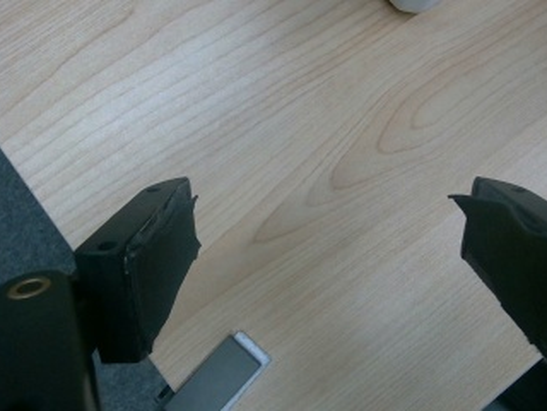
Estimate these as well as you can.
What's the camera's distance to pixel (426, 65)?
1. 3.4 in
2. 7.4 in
2
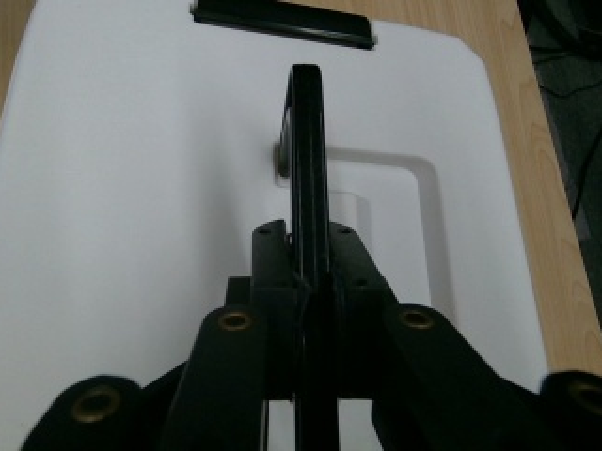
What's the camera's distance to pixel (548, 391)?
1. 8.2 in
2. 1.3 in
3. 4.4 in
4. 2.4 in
4
